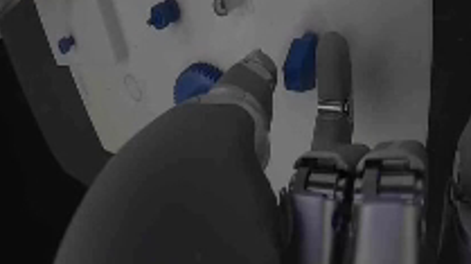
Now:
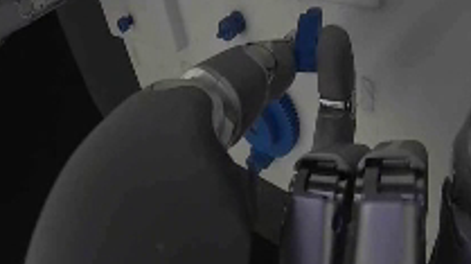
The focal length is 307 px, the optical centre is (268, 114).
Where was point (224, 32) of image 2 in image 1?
[155, 20]
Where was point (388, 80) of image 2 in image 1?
[332, 23]
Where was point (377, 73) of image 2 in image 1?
[319, 19]
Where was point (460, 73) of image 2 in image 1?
out of view
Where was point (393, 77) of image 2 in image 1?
[337, 19]
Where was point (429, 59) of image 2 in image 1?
out of view
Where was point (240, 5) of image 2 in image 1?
out of view
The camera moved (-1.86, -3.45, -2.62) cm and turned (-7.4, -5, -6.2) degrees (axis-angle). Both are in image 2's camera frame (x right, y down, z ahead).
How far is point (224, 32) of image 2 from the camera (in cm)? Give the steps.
Same point in image 1: (155, 20)
Lens distortion: too large to triangulate
Depth by eye: about 20.9 cm
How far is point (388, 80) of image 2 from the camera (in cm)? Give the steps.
Same point in image 1: (332, 23)
Lens distortion: too large to triangulate
Depth by eye: about 16.4 cm
